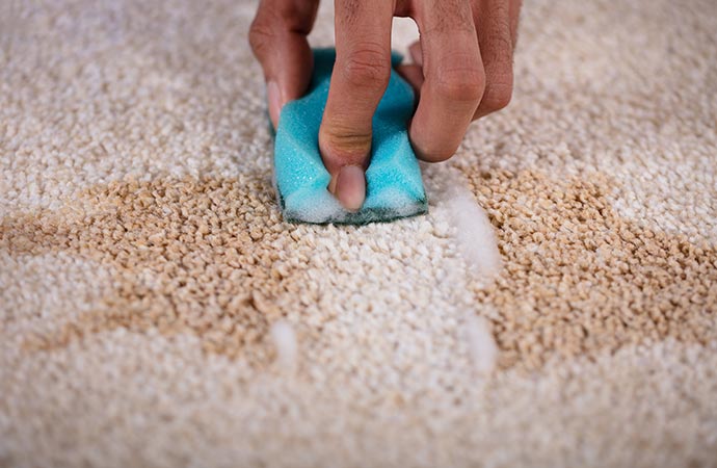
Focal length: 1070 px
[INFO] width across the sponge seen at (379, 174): 58 mm.
